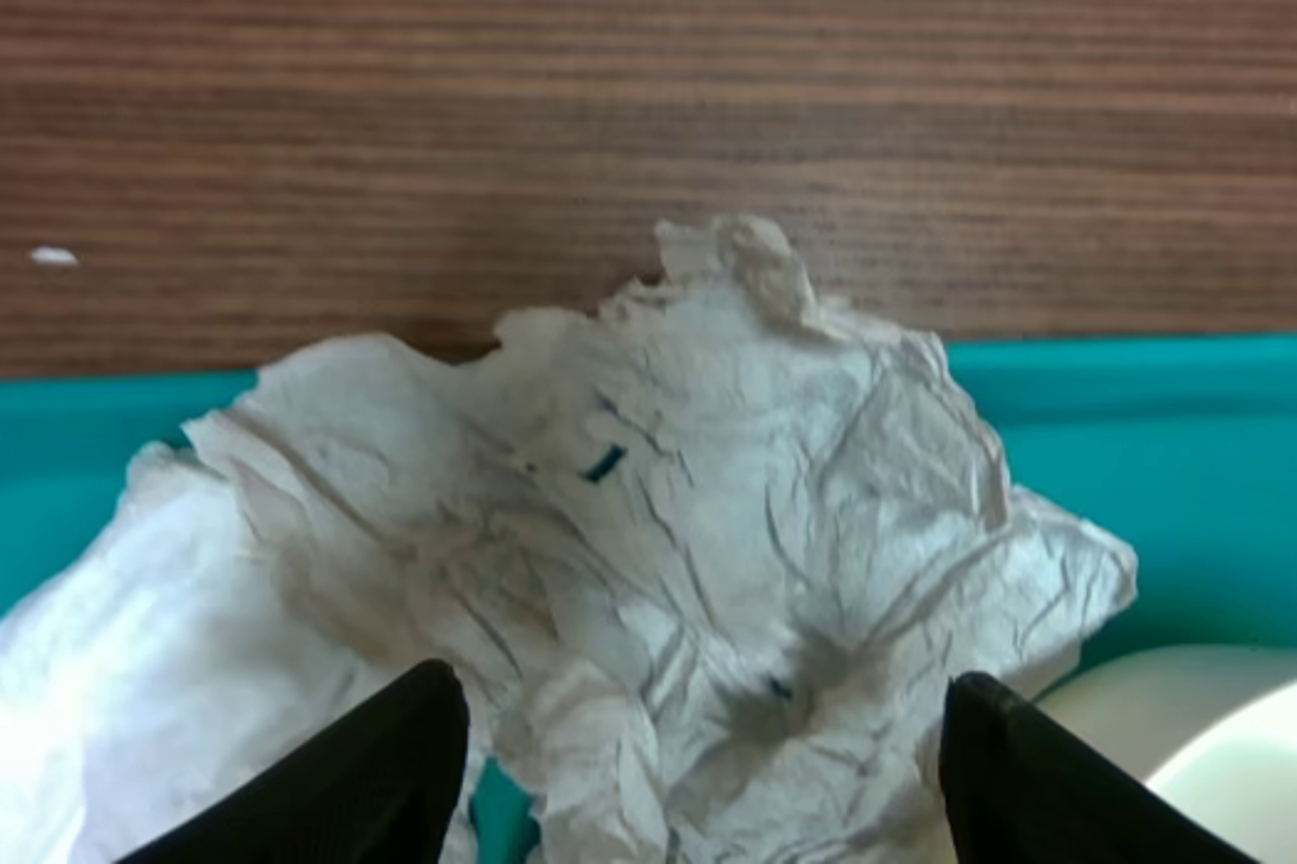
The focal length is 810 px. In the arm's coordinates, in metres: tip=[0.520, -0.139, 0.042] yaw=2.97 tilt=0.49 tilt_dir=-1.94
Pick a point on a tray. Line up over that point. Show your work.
Tray: at (1280, 456)
Going straight down, the gripper lands at: (681, 642)
Offset right in the image ≈ 0.113 m
Offset up in the image ≈ 0.030 m
Image right, in the arm's axes = (cos(yaw), sin(yaw)) = (cos(2.97), sin(2.97)) = (-0.985, 0.171)
Image up, in the arm's axes = (-sin(yaw), cos(yaw)) = (-0.171, -0.985)
Move = offset right × image right + offset up × image up = 0.113 × (-0.985, 0.171) + 0.030 × (-0.171, -0.985) = (-0.116, -0.010) m
Target = tip + move = (0.520, -0.139) + (-0.116, -0.010) = (0.404, -0.149) m
Distance to move = √((-0.116)² + (-0.010)²) = 0.116 m
Already lined up (within 0.02 m)? 0.116 ≥ 0.02, so no
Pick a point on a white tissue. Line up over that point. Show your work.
White tissue: at (674, 516)
Going straight down, the gripper lands at: (681, 642)
Offset right in the image ≈ -0.001 m
Offset up in the image ≈ 0.020 m
Image right, in the arm's axes = (cos(yaw), sin(yaw)) = (cos(2.97), sin(2.97)) = (-0.985, 0.171)
Image up, in the arm's axes = (-sin(yaw), cos(yaw)) = (-0.171, -0.985)
Move = offset right × image right + offset up × image up = -0.001 × (-0.985, 0.171) + 0.020 × (-0.171, -0.985) = (-0.002, -0.020) m
Target = tip + move = (0.520, -0.139) + (-0.002, -0.020) = (0.518, -0.159) m
Distance to move = √((-0.002)² + (-0.020)²) = 0.02010 m
Already lined up (within 0.02 m)? 0.02010 ≥ 0.02, so no
